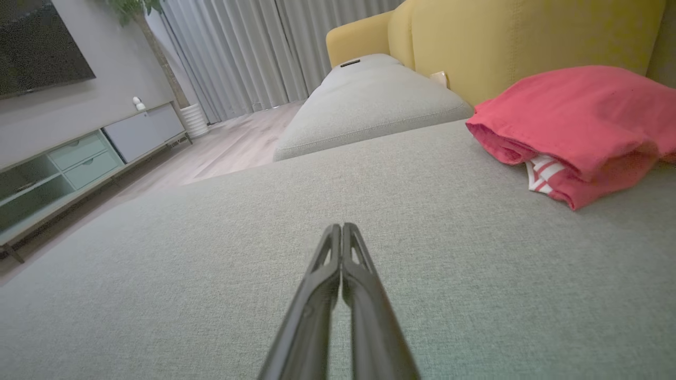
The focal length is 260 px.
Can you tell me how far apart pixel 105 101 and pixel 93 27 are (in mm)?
716

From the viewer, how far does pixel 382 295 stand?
0.069 m

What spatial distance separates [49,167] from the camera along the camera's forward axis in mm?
1606

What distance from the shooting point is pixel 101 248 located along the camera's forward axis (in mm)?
367

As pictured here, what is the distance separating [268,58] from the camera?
3.462 metres

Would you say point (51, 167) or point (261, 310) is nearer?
point (261, 310)

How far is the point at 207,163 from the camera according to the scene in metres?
2.098

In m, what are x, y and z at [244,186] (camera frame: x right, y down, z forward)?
(-0.145, -0.038, 0.403)

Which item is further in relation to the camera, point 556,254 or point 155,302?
point 155,302

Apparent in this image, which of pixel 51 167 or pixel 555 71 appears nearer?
pixel 555 71

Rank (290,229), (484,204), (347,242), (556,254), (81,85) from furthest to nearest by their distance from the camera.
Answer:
(81,85)
(290,229)
(484,204)
(556,254)
(347,242)

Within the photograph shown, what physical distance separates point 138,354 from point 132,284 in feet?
0.322

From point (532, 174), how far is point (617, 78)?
0.394ft

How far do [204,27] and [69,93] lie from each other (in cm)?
194.6

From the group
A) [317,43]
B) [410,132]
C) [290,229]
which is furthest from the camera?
[317,43]

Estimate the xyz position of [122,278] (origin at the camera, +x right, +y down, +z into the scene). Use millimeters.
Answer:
(-243, 76, 285)

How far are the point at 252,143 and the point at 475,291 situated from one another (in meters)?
2.351

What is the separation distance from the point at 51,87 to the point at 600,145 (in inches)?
120.81

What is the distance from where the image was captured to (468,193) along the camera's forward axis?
244 millimetres

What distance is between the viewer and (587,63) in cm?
48.7

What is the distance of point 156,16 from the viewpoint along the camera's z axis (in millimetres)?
3154

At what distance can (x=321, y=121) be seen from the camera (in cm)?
73.3

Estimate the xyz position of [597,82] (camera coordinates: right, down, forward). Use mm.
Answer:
(243, -120, 230)
